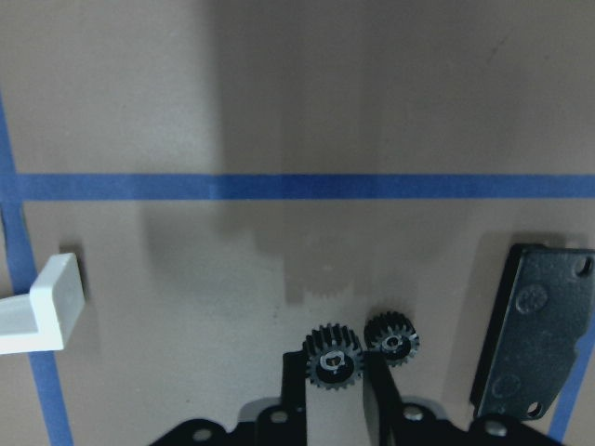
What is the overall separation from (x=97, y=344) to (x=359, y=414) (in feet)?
0.380

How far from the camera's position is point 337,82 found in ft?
0.489

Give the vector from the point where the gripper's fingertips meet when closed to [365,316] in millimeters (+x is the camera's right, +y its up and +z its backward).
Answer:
(16, 18, -24)

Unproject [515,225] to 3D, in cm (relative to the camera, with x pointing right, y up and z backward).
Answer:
(8.8, 0.0, -17.7)

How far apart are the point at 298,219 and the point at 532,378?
0.130 metres

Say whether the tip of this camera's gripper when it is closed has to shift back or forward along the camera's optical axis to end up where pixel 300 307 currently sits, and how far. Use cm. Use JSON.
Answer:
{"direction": "forward", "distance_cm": 1.9}

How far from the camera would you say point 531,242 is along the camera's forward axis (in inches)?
7.10

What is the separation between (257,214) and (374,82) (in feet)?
0.208

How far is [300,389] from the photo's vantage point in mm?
125

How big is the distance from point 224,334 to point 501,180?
12.8 centimetres

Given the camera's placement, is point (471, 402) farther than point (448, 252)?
Yes

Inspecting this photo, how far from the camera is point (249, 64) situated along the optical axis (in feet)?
0.472

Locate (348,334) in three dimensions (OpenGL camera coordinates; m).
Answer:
(0.017, -0.039, -0.154)

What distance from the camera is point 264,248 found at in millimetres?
168

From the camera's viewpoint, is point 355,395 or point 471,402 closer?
point 355,395

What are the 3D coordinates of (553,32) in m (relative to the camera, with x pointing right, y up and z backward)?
(0.089, 0.068, -0.151)

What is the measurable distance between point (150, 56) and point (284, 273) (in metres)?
0.092

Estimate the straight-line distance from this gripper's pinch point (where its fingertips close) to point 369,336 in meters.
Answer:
0.031

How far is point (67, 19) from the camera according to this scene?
0.438 ft

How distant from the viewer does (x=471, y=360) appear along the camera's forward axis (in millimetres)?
199

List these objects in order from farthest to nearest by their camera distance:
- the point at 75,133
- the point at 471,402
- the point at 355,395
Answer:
the point at 471,402
the point at 75,133
the point at 355,395

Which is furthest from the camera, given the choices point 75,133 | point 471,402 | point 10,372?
point 471,402

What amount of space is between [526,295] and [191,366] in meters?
0.143

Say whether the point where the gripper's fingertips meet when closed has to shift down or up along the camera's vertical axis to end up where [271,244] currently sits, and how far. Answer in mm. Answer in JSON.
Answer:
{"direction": "up", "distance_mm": 50}

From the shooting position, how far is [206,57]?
0.142 m

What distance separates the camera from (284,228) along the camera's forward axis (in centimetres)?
16.6

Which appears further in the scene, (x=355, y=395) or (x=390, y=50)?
(x=390, y=50)
